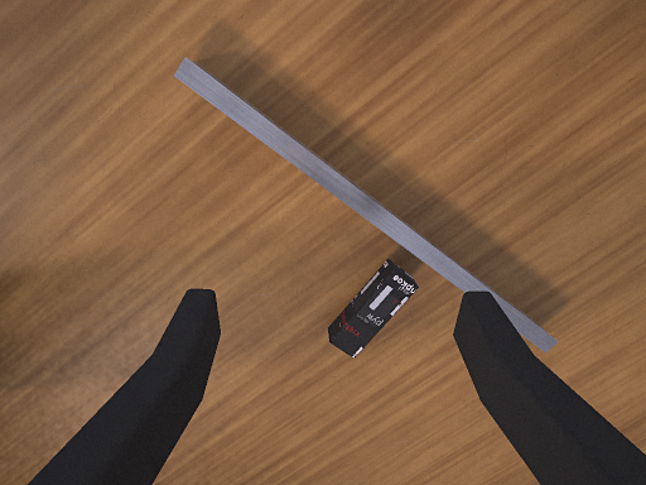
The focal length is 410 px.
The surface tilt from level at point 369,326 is 0°.
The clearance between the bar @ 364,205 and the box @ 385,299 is 1.4 cm.
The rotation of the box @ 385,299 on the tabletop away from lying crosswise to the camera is 52°.
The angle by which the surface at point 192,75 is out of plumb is 89°.
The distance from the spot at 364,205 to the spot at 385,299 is 6.0 cm.
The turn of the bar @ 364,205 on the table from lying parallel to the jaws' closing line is 36°.
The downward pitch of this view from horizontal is 71°.
